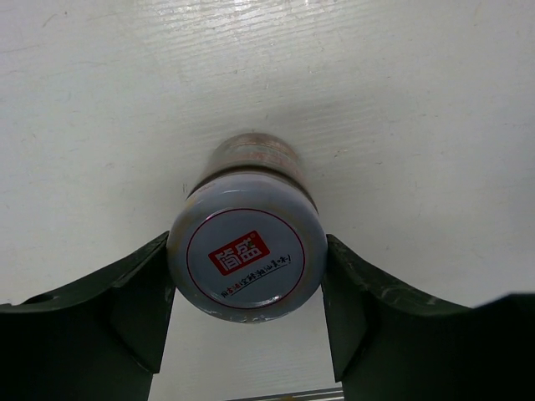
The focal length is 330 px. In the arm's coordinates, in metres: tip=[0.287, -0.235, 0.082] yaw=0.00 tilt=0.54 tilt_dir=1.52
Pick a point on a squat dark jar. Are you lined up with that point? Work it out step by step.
Squat dark jar: pixel (247, 255)
Where the gripper would land: (249, 240)
Error right in the image ≈ -0.001 m
Error up in the image ≈ 0.007 m (measured parallel to the ground, though from here the point appears below the landing spot)
Image right, in the arm's axes = (cos(yaw), sin(yaw)) = (cos(0.00), sin(0.00)) = (1.000, 0.000)
Image up, in the arm's axes = (-sin(yaw), cos(yaw)) = (0.000, 1.000)
Move = error right * image right + error up * image up = -0.001 * (1.000, 0.000) + 0.007 * (0.000, 1.000) = (-0.001, 0.007) m
Target = tip + move = (0.287, -0.235) + (-0.001, 0.007) = (0.286, -0.228) m
Length of the move = sqrt((-0.001)^2 + 0.007^2) = 0.007 m
Lined up (within 0.02 m)? 0.007 < 0.02, so yes
